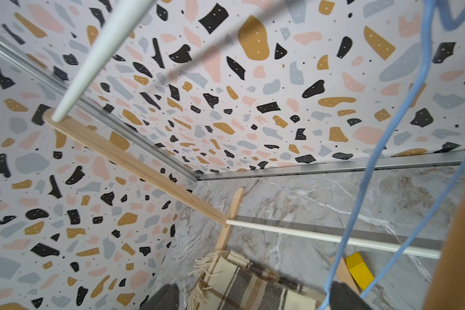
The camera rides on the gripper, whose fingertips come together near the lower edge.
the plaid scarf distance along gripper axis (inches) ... 8
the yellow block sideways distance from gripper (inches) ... 7 right
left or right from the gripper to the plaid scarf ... left
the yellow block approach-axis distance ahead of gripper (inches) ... 7
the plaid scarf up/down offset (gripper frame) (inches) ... 13 down
